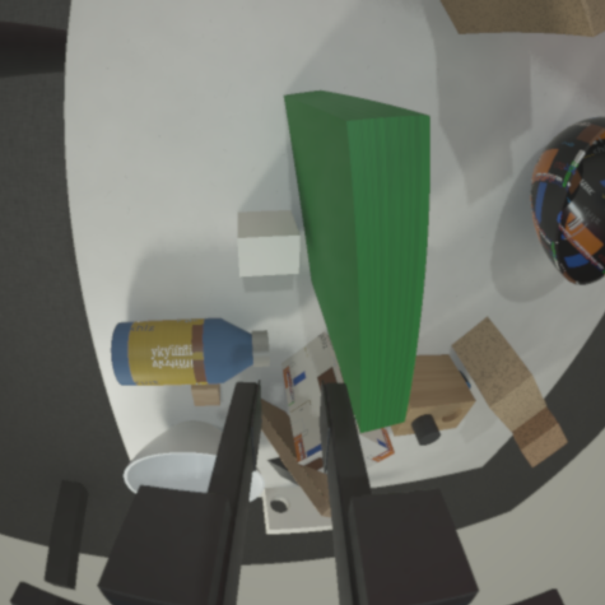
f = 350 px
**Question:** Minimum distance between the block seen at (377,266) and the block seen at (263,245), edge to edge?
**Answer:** 0.007 meters.

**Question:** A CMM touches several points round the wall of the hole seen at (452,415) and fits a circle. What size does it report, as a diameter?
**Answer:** 0.024 meters.

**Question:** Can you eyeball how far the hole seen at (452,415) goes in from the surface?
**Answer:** 0.008 meters.

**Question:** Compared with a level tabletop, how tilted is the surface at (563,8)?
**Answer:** 90 degrees.

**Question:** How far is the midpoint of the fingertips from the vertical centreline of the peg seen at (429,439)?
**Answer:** 0.241 meters.

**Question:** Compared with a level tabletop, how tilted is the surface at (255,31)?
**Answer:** 0 degrees.

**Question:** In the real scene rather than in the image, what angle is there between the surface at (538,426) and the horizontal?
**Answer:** 70 degrees.

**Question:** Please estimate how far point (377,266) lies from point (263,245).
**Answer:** 0.115 meters.

